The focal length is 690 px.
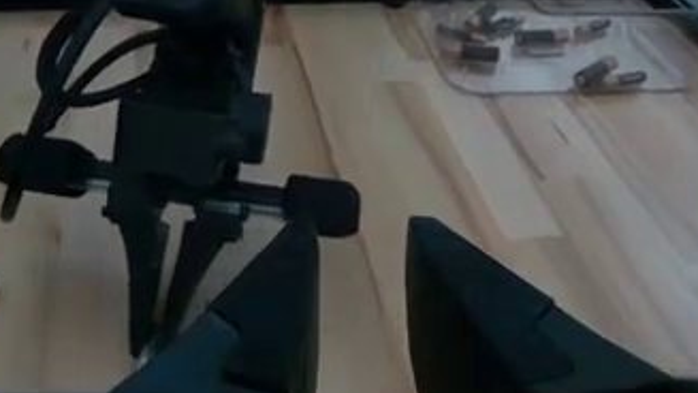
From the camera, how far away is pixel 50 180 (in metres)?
0.34

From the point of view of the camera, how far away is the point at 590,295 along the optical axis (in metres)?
0.44

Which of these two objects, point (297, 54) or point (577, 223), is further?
point (297, 54)

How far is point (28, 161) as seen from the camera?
332 mm

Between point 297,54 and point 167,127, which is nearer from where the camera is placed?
point 167,127

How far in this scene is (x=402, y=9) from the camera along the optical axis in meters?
0.66

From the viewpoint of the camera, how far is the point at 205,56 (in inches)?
13.18

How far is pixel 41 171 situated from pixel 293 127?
0.21 meters

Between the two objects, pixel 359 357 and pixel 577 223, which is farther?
pixel 577 223

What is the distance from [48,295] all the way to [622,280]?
34.3cm

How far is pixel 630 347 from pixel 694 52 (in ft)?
1.04

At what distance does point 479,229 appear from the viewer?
1.528 ft

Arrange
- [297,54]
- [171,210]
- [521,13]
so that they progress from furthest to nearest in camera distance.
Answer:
[297,54] > [521,13] > [171,210]

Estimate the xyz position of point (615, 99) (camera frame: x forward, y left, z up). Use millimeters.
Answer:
(598, -221, 82)

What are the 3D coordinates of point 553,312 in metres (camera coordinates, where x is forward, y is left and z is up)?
(0.078, -0.021, -0.012)

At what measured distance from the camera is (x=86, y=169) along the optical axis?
353 millimetres

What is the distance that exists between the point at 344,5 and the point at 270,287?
607 millimetres

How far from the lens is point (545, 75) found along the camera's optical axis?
1.940 feet

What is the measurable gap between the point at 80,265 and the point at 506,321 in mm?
369

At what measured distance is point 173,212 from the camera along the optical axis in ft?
1.41

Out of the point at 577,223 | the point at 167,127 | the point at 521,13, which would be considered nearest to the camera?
the point at 167,127

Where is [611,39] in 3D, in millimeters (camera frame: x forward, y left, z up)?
(581, -214, 129)

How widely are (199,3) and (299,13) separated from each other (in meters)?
0.36
